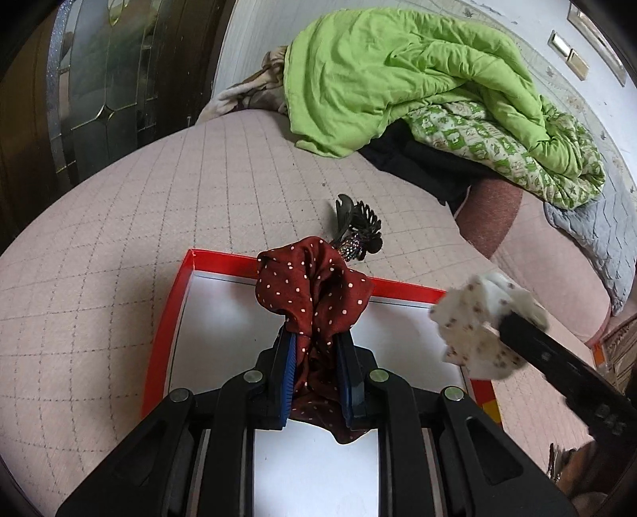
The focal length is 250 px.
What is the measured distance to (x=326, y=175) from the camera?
1.141 ft

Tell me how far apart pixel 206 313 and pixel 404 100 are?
0.46 m

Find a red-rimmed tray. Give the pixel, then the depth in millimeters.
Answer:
(163, 342), 120 millimeters

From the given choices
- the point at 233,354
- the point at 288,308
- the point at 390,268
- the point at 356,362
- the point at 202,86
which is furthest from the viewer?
the point at 202,86

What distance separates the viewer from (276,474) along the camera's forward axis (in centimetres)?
10.2

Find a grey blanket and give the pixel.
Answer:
(597,231)

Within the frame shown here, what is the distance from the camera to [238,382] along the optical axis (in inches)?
2.96

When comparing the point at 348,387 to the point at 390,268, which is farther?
the point at 390,268

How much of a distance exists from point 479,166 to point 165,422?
574 mm

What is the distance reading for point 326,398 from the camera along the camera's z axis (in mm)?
94

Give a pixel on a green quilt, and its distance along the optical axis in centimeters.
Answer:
[398,80], 31.8 centimeters

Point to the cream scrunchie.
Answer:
(484, 326)

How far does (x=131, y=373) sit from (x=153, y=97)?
0.76 metres

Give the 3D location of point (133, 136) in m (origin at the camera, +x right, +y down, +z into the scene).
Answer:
(-0.539, -0.381, 0.491)

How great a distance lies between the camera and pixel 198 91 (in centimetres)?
59.3

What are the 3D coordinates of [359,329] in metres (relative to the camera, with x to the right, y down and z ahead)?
(0.035, 0.051, 0.193)

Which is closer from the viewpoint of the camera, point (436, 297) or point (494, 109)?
point (436, 297)

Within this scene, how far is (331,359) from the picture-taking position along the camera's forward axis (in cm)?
10.0

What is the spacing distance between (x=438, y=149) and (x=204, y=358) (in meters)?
0.51

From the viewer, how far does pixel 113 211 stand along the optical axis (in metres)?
0.19

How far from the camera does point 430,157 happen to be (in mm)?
419
